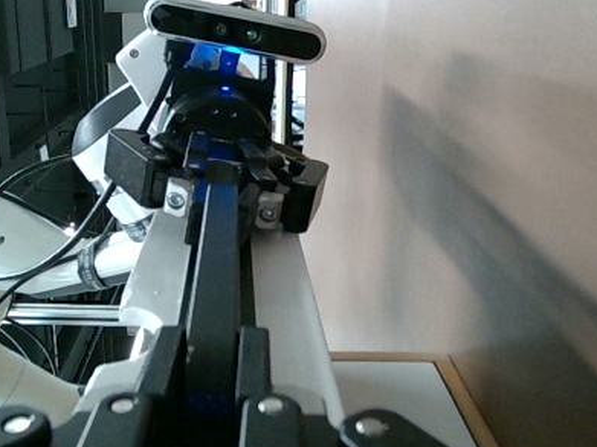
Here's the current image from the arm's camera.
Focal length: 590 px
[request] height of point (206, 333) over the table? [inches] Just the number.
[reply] 6.1
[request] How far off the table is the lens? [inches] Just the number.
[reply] 5.8
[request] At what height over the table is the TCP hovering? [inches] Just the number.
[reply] 6.1
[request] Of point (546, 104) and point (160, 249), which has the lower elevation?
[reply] point (546, 104)
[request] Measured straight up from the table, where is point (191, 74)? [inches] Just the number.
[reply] 7.0
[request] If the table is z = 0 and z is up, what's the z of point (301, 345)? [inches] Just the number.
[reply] 5.0
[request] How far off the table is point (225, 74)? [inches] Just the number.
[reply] 6.2
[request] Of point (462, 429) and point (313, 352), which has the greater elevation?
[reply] point (313, 352)
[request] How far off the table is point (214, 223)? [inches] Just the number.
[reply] 6.2
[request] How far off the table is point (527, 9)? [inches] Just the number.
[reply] 0.0
